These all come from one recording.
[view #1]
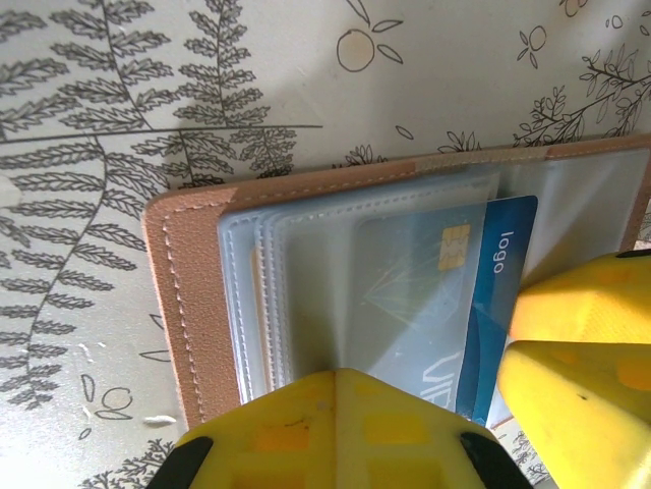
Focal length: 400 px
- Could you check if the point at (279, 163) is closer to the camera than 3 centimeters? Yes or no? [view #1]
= no
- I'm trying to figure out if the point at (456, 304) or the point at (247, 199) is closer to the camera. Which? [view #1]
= point at (247, 199)
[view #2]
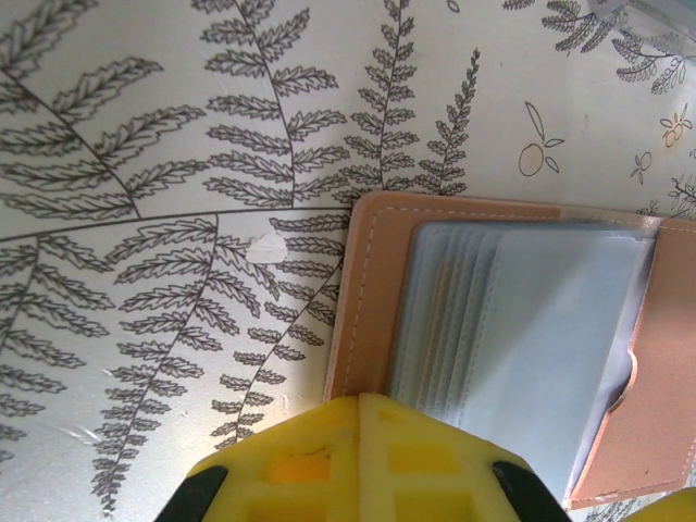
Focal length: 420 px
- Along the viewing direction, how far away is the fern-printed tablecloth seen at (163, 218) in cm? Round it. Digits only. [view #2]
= 7
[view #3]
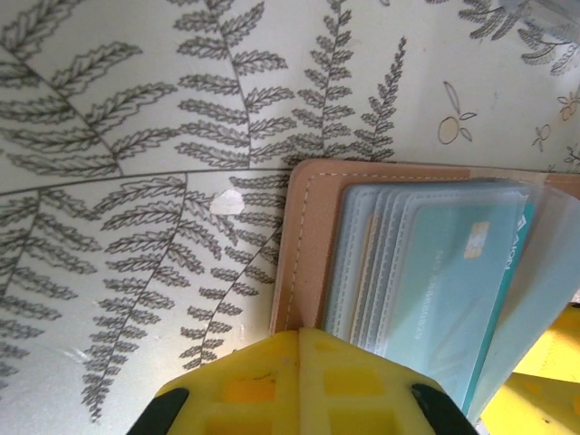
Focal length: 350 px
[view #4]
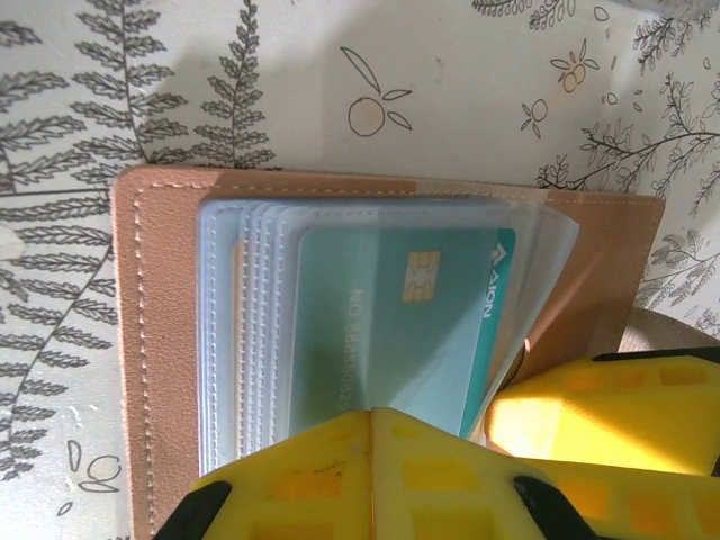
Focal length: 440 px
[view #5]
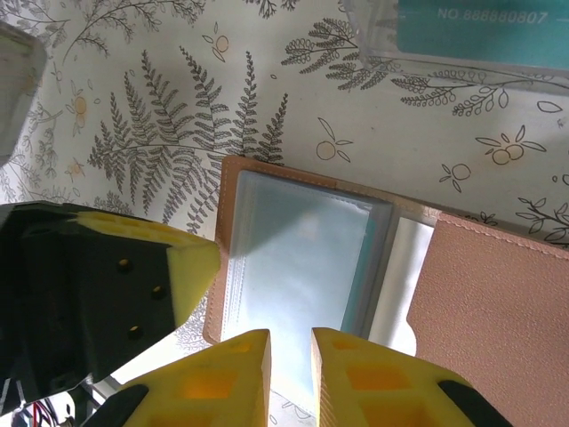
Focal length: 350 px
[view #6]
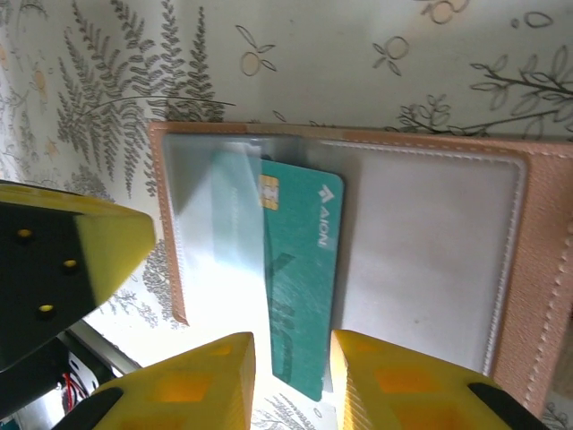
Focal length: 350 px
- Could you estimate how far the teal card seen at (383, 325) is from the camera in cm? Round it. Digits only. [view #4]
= 9
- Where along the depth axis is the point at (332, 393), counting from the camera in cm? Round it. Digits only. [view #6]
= 14
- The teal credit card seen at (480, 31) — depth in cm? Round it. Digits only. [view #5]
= 11
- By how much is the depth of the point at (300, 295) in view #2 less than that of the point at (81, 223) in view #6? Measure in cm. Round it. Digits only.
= 4
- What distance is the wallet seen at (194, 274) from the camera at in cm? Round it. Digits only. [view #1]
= 8
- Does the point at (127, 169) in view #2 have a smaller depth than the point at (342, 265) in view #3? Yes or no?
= yes
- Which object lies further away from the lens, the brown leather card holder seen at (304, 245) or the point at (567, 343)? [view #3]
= point at (567, 343)
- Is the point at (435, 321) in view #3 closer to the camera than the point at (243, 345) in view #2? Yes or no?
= no
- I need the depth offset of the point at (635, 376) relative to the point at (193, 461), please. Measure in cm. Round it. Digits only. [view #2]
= 6
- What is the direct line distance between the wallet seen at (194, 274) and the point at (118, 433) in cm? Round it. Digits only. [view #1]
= 4
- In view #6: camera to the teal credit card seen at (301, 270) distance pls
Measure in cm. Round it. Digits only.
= 12
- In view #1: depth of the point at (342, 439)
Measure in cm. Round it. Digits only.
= 6
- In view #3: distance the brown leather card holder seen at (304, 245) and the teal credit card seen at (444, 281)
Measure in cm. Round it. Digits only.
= 4
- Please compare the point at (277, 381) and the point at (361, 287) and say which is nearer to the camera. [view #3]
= point at (277, 381)
